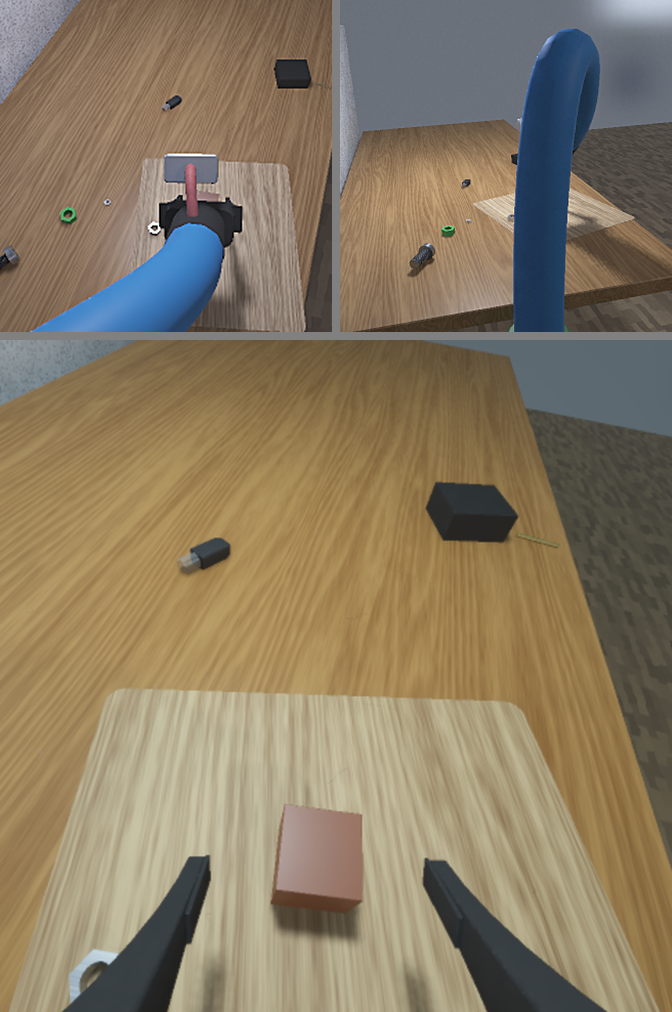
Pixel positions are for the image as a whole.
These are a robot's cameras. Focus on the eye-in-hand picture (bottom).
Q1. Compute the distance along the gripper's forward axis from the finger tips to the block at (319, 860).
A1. Roughly 3.5 centimetres.

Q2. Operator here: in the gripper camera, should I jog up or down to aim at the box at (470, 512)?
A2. Up.

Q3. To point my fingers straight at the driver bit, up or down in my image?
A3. Up.

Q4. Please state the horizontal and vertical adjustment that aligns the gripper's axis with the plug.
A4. 7.8 centimetres to the left, 13.3 centimetres up.

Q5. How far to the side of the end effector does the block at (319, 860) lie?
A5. 0.4 centimetres to the right.

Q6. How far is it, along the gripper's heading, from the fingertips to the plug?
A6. Roughly 21.7 centimetres.

